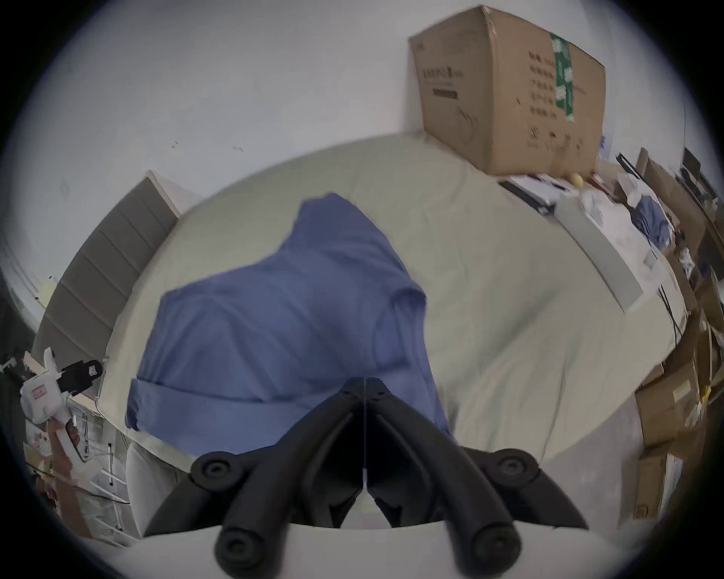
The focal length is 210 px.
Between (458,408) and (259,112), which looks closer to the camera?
(458,408)

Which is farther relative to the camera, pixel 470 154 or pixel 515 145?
pixel 470 154

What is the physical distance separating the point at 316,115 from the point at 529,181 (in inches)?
35.39

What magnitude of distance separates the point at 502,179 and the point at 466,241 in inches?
12.26

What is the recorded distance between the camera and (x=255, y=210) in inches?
23.41

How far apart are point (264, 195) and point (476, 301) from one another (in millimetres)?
723

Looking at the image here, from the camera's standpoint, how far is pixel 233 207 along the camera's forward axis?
0.679 m

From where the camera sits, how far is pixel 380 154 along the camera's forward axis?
67.0 cm

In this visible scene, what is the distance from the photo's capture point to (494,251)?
316 millimetres

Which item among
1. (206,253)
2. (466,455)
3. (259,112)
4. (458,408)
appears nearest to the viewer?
(466,455)

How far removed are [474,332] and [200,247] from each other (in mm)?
761

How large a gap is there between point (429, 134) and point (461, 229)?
0.753m

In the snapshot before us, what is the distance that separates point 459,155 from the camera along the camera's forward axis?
0.583m

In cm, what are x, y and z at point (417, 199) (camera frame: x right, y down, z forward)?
(12.4, -20.2, 44.2)

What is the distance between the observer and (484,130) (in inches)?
16.07

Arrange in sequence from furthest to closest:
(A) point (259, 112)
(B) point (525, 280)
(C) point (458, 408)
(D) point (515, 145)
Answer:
(A) point (259, 112) > (D) point (515, 145) > (B) point (525, 280) > (C) point (458, 408)

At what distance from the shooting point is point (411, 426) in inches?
2.52

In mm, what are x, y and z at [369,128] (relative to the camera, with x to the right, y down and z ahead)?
(38, -769, 834)

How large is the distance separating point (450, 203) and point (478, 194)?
0.290 ft

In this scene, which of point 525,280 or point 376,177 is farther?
point 376,177

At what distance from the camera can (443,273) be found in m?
0.312

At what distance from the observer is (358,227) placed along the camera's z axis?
40.7 centimetres

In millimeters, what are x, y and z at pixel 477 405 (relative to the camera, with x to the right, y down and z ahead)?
(129, 129, 194)
